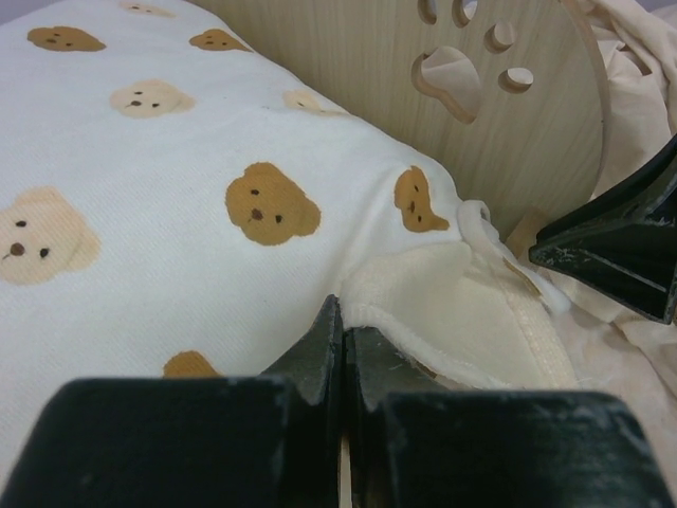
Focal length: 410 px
[request] the spot at pixel 488,25 further from lens than the spot at pixel 52,271
[reply] yes
[request] Tell me the distance from the viewpoint to the spot at pixel 201,301. Roughly is fine. Don't use digits.
[reply] fifteen centimetres
[request] What's the distance from my viewpoint to the spot at pixel 19,212? Roughly is fine. Don't use digits.
[reply] fifteen centimetres
[request] 30 centimetres: is the spot at pixel 297,167 farther than that from the camera?
[reply] no
[request] Of the spot at pixel 590,67 and the spot at pixel 254,80, which one is farther from the camera?
[reply] the spot at pixel 254,80
[request] If you measured straight from the spot at pixel 201,301 to the spot at pixel 488,25 with a ruler, what would you get? Roughly is fine. Don't use digits.
[reply] eighteen centimetres
